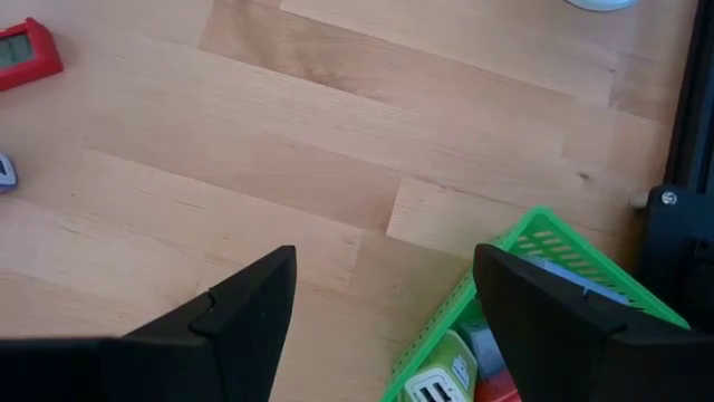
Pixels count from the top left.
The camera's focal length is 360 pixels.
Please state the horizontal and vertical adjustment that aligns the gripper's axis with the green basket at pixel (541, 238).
You'd move 104 millimetres to the right and 45 millimetres down.
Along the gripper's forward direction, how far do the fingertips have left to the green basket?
It's 106 millimetres.
